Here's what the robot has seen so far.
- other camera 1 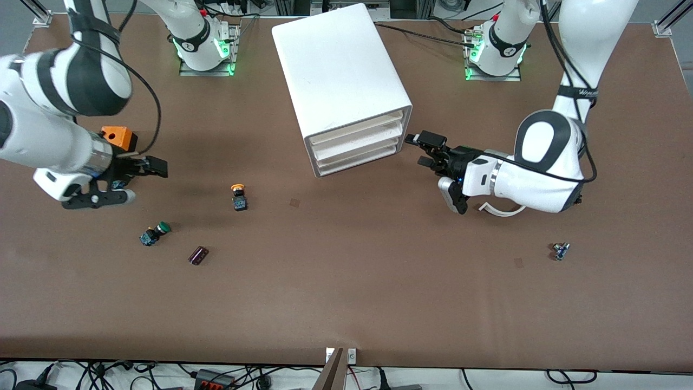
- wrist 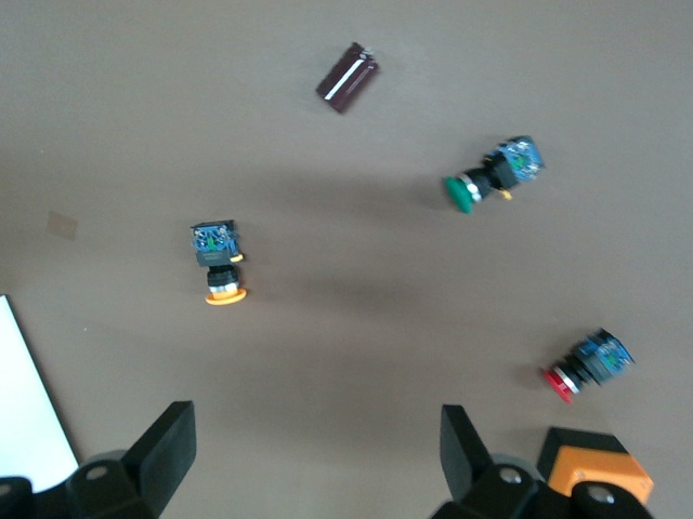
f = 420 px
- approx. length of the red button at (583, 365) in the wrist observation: 79 millimeters
